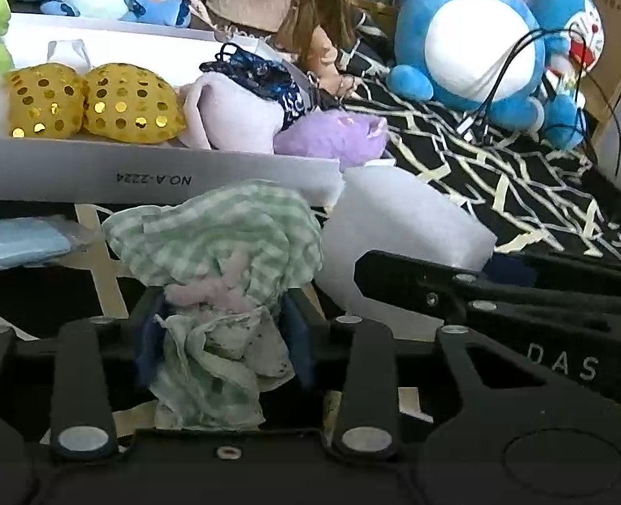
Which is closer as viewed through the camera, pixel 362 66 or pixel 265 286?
pixel 265 286

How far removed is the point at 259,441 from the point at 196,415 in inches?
2.80

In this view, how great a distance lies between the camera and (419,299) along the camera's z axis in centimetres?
17.3

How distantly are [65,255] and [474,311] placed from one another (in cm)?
15.8

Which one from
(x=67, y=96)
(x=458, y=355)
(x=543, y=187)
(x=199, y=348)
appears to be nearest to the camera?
(x=458, y=355)

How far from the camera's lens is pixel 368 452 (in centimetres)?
6.3

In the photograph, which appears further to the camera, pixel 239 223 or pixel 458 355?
pixel 239 223

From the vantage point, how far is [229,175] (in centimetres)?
23.7

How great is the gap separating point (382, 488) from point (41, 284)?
15.8 cm

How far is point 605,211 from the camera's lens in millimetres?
495

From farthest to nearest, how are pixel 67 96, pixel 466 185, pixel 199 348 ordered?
pixel 466 185 > pixel 67 96 > pixel 199 348

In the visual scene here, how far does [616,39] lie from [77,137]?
896mm

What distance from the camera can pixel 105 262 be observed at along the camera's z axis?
0.19 meters

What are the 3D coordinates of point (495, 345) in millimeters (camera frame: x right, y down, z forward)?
(38, 20, 94)

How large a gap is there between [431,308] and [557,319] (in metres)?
0.05

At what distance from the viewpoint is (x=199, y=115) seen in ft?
0.83

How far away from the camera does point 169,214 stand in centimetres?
14.5

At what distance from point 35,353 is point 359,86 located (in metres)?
0.50

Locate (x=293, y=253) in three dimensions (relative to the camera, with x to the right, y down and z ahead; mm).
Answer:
(-5, 0, 154)

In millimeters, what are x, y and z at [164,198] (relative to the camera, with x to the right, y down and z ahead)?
(-72, -26, 229)

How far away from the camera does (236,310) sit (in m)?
0.14

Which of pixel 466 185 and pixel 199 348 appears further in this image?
pixel 466 185

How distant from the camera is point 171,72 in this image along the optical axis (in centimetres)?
37.2
